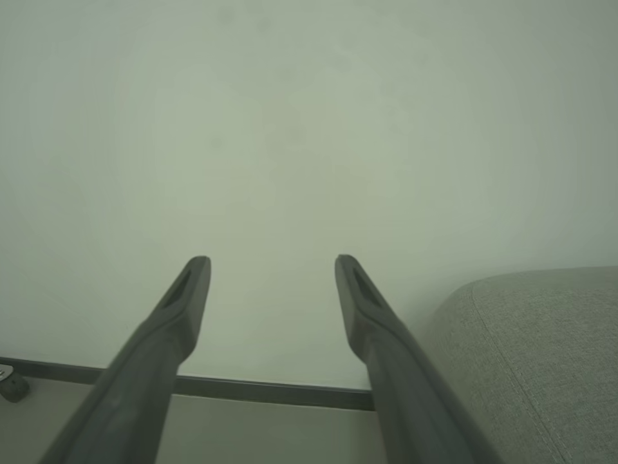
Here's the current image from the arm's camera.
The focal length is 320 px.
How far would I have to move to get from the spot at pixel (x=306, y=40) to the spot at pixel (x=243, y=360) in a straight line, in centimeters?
50.6 cm.
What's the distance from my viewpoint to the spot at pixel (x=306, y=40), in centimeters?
35.7 cm.
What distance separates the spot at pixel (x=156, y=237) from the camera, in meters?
0.480 m.
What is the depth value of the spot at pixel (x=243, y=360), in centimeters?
56.3 cm.
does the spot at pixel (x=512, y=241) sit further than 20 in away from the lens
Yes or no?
No.
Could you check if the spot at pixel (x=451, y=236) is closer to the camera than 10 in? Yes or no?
No.
